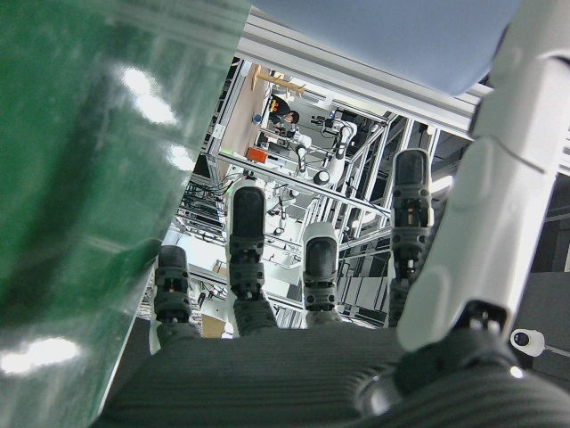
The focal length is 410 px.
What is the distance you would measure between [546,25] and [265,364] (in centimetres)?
9.5

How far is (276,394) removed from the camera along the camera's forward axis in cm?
9.0

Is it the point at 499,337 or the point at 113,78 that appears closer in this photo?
the point at 499,337

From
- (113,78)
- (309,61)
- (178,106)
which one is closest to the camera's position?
(113,78)

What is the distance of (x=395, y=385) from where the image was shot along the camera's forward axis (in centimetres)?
9.2

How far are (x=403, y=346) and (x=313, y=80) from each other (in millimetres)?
445

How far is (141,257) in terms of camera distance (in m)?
0.166

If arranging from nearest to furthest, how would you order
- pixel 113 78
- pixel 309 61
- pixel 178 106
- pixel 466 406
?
pixel 466 406, pixel 113 78, pixel 178 106, pixel 309 61

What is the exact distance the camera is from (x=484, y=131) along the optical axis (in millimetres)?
90

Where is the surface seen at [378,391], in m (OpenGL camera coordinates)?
(0.020, -0.039, -0.091)

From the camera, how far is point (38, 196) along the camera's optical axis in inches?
4.35

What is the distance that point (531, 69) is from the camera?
3.32 inches

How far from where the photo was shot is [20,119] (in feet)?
0.299

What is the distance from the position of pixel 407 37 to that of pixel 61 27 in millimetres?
173

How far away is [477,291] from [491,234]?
0.038 feet

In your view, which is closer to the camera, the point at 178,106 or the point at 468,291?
the point at 468,291

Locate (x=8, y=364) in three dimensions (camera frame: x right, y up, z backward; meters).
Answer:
(-0.086, -0.046, -0.127)

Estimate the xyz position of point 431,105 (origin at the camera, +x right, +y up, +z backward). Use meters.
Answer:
(0.174, 0.133, -0.496)

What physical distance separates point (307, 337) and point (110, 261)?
0.092 m

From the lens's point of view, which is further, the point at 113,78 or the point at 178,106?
the point at 178,106

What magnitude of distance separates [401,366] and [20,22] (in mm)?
105

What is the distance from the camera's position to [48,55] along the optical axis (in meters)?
0.091

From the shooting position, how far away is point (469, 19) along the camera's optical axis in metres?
0.195
